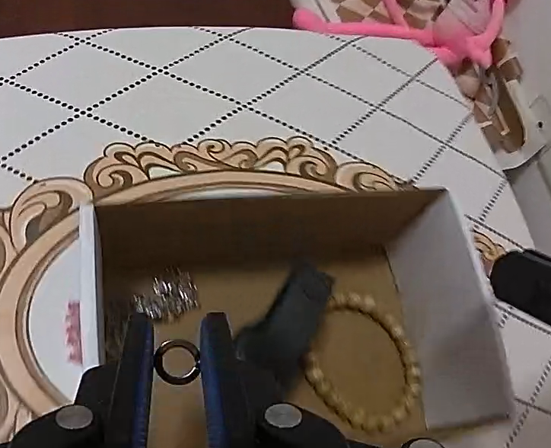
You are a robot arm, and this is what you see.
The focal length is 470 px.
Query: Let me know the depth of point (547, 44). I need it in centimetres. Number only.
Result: 66.6
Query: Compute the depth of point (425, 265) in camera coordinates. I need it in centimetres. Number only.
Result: 24.8
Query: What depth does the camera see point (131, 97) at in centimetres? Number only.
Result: 28.4
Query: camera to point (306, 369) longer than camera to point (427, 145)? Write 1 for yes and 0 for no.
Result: 0
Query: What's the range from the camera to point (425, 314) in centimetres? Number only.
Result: 24.9
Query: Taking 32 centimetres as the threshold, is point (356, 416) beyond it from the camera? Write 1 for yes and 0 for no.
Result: 0
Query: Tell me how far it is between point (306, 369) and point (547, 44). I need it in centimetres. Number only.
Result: 73.5
